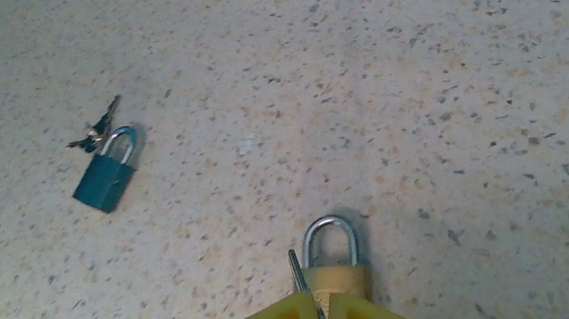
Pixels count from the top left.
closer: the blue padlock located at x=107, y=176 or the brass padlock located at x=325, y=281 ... brass padlock
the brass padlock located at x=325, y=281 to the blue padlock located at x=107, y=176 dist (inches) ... 5
